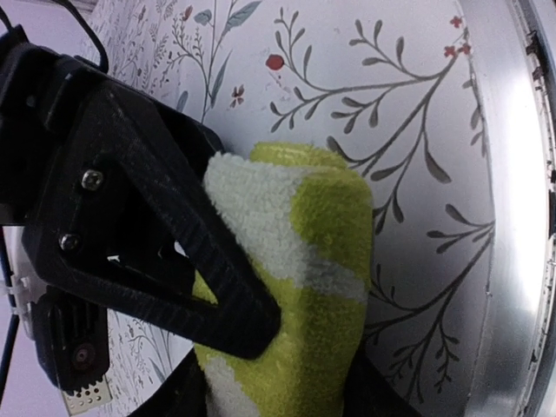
Prompt: What is the two-direction offset between the gripper axis and the yellow-green towel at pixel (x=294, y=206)?
(A) 0 centimetres to the right, 6 centimetres up
(B) 0 centimetres to the right, 6 centimetres down
Response: (A)

